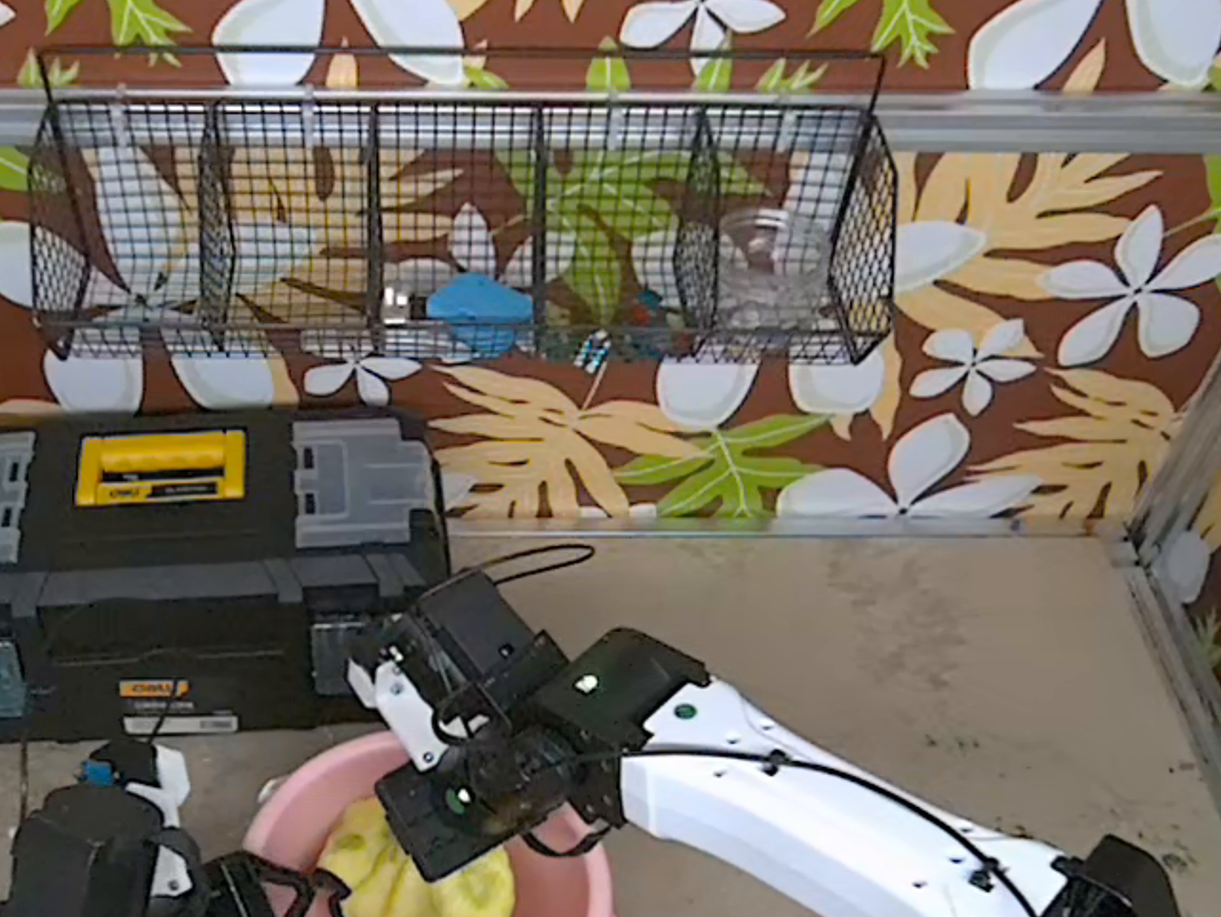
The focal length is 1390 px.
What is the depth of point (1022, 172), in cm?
100.6
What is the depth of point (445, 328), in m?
0.943
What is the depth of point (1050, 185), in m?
1.012
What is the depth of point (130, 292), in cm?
108.9
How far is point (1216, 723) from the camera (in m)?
1.159
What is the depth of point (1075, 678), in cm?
113.6
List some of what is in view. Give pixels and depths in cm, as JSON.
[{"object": "blue object in black basket", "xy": [485, 311], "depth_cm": 96.3}, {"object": "black plastic toolbox", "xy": [128, 567], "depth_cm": 96.6}]
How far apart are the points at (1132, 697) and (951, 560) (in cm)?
18.9
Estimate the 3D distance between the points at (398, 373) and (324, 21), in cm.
30.4
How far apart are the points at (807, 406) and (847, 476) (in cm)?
9.1
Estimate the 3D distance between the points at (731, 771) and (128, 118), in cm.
62.9
